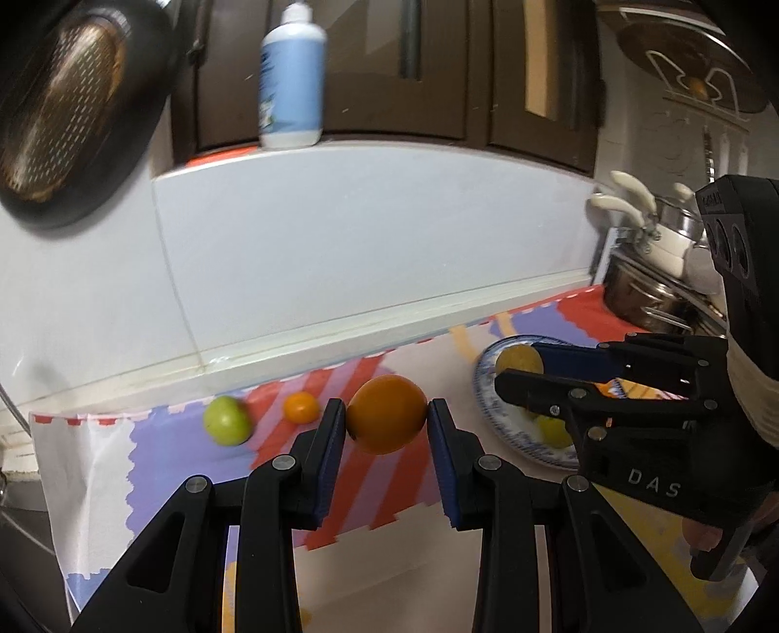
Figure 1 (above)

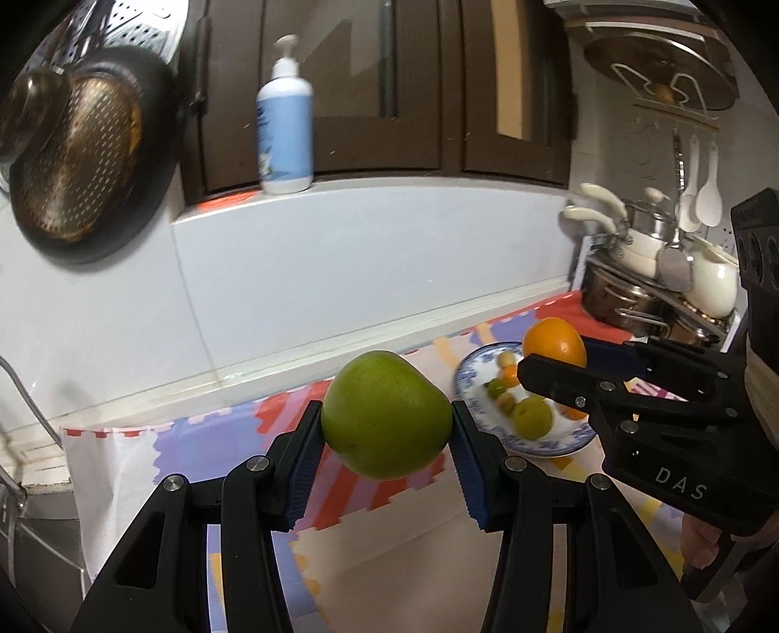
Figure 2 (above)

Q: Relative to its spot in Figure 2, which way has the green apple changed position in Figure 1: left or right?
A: left
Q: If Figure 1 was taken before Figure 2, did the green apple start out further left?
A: yes
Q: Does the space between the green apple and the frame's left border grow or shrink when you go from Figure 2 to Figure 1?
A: shrink
